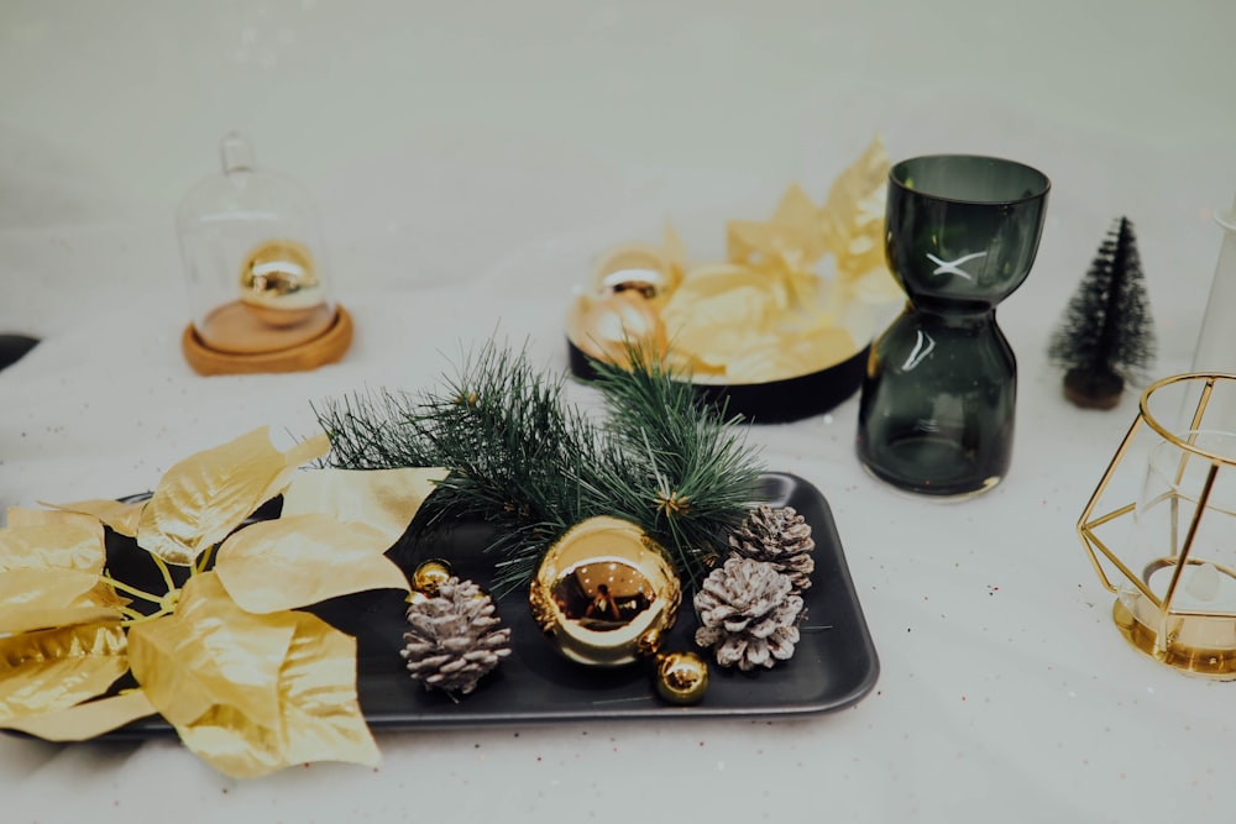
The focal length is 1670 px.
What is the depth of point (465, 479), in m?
0.760
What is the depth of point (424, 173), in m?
1.173
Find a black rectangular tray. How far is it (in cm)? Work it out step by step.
Position in the image: (602, 689)
Endpoints: (114, 733), (868, 634)
Size in the image = √((868 − 114)² + (733 − 634)²) = 760 px
Actual size ≈ 32.0 cm
Distance from the camera = focal length × actual size ÷ size in the image = 1670 × 32.0 ÷ 760 = 70.3 cm
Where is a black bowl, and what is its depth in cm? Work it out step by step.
Position in the image: (769, 392)
Endpoints: (571, 372), (853, 392)
Size in the image = √((853 − 571)² + (392 − 372)²) = 283 px
Actual size ≈ 15.5 cm
Distance from the camera = focal length × actual size ÷ size in the image = 1670 × 15.5 ÷ 283 = 91.5 cm
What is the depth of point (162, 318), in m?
1.077
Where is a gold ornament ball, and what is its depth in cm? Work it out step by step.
Position in the image: (605, 593)
Endpoints: (602, 666), (608, 517)
Size in the image = √((608 − 602)² + (666 − 517)²) = 149 px
Actual size ≈ 6.1 cm
Distance from the camera = focal length × actual size ÷ size in the image = 1670 × 6.1 ÷ 149 = 68.4 cm
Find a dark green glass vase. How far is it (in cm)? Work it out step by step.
Position in the image: (949, 323)
Endpoints: (925, 493), (974, 157)
Size in the image = √((974 − 925)² + (493 − 157)²) = 340 px
Actual size ≈ 16.9 cm
Distance from the camera = focal length × actual size ÷ size in the image = 1670 × 16.9 ÷ 340 = 83.0 cm
